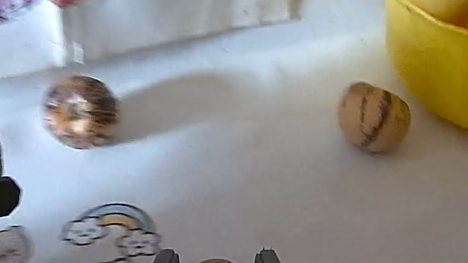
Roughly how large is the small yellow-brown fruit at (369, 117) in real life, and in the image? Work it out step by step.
Physical size ≈ 4.9 cm
Edge pixels: (340, 103), (405, 135)
Apparent size = √((405 - 340)² + (135 - 103)²) = 72 px
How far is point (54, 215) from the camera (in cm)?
29.4
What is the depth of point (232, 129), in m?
0.350
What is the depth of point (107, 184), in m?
0.313
